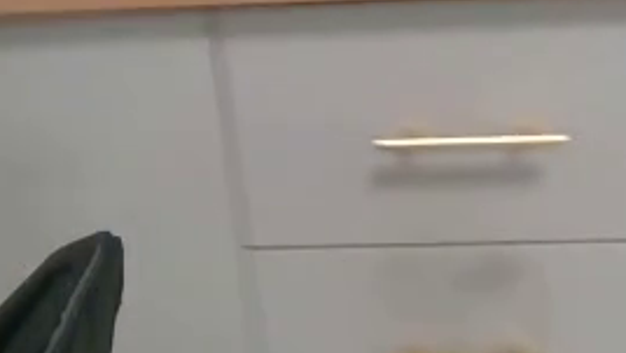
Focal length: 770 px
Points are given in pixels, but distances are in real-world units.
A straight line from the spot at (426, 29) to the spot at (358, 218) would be 0.162m long.
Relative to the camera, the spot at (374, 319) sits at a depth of 0.668m.
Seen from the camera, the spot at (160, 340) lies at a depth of 0.694m.
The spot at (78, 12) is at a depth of 0.563m.
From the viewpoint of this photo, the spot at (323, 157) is 0.605m away.
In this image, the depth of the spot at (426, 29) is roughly 0.554m.
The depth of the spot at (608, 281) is 0.635m.
